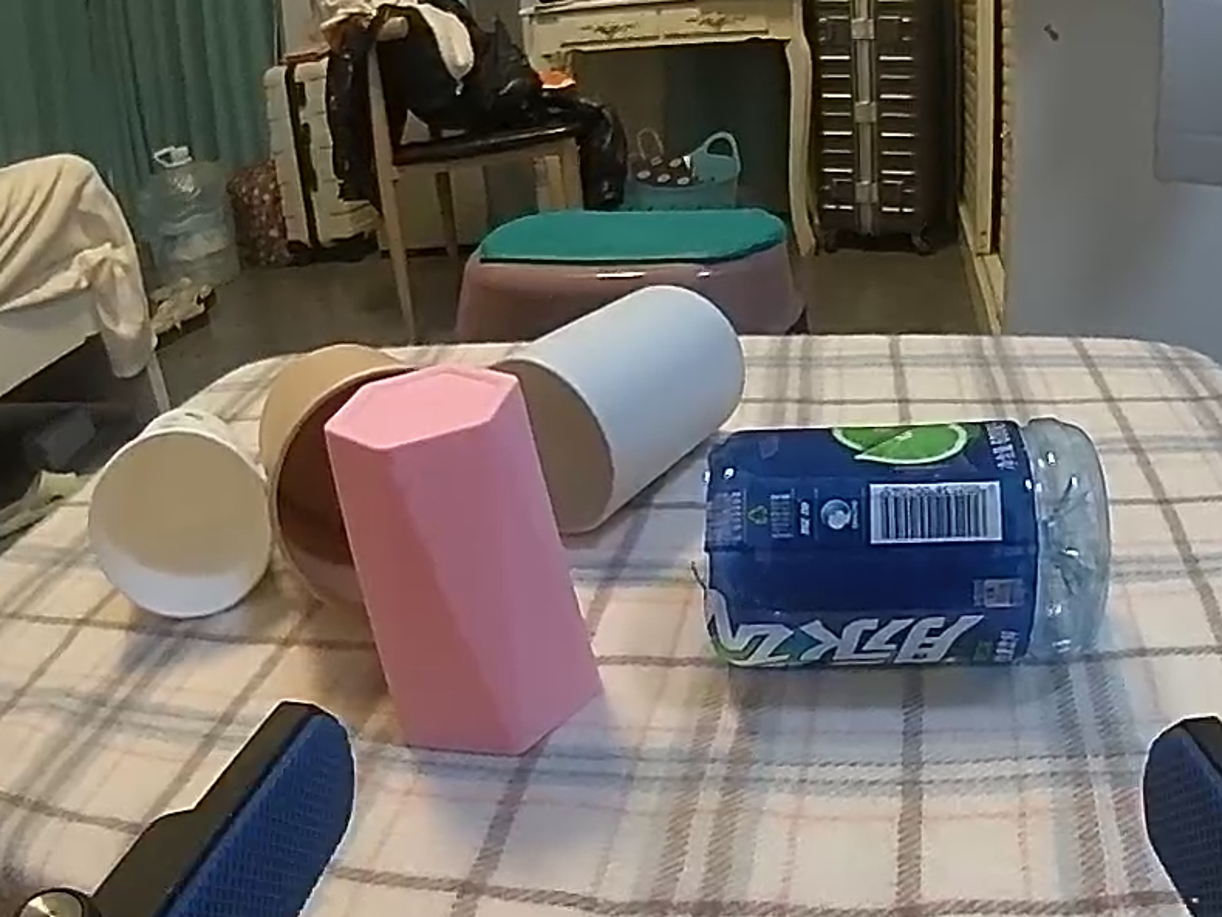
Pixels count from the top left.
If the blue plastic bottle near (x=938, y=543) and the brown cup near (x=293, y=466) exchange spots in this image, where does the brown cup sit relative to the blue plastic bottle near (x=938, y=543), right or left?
right
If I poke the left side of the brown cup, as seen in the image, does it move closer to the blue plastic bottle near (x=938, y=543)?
yes
